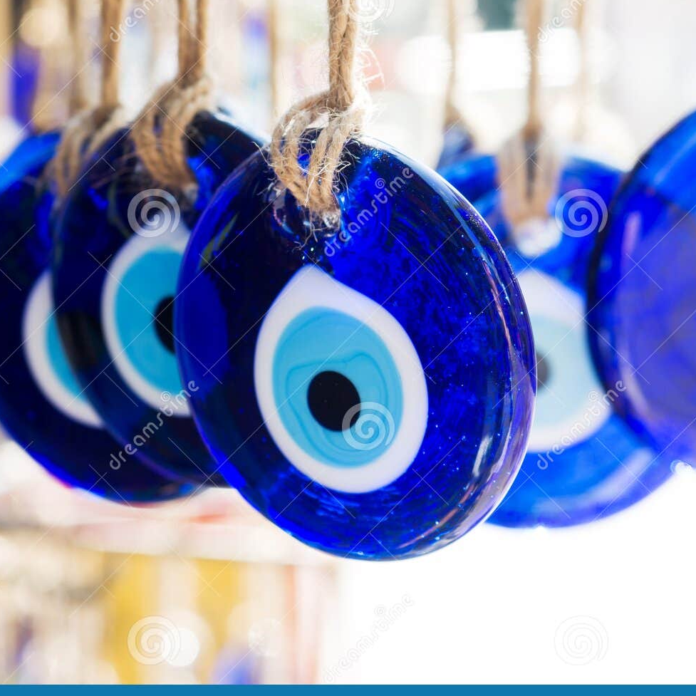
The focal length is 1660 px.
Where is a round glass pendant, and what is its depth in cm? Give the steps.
Pixel: (359, 355)
Endpoints: (263, 159), (438, 546)
Size in pixels = √((438 - 263)² + (546 - 159)²) = 425 px
Real size ≈ 7.0 cm
Distance = focal length × real size / size in pixels = 1660 × 7.0 / 425 = 27.3 cm
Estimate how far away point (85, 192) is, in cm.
32.5
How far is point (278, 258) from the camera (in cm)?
27.5
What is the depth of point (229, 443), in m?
0.286
